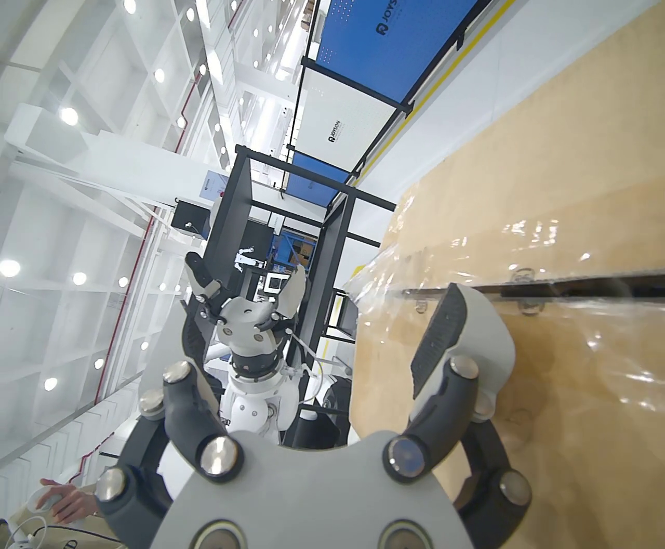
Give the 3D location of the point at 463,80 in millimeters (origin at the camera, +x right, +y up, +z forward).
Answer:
(953, 1394, 1684)

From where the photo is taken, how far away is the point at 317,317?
70.0 centimetres

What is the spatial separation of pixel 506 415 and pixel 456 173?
151mm

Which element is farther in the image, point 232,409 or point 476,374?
point 232,409

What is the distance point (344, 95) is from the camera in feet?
7.48

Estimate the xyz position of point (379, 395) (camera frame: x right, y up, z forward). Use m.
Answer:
(0.033, -0.079, 0.167)

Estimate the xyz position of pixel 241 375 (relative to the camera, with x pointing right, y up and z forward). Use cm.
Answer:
(-10.9, -12.4, 31.2)

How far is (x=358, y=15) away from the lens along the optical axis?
1679 millimetres

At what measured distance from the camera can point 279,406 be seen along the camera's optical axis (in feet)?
1.11

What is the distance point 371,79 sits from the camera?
2.14 m

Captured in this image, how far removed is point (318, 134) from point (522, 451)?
3.13 metres

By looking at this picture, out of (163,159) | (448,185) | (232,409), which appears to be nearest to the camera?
(448,185)

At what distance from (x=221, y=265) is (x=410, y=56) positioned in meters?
2.32

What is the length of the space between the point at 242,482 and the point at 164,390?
0.119ft

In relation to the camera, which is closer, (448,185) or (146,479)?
(146,479)

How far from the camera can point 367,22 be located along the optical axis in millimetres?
1715

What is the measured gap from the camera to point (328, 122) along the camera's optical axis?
258.9 centimetres

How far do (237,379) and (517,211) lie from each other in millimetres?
327

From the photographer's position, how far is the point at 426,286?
0.14 metres

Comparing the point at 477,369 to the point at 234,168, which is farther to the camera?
the point at 234,168

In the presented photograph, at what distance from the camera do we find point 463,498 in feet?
0.23

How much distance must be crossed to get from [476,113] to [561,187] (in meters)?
1.82

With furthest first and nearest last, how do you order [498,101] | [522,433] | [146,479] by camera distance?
[498,101], [522,433], [146,479]
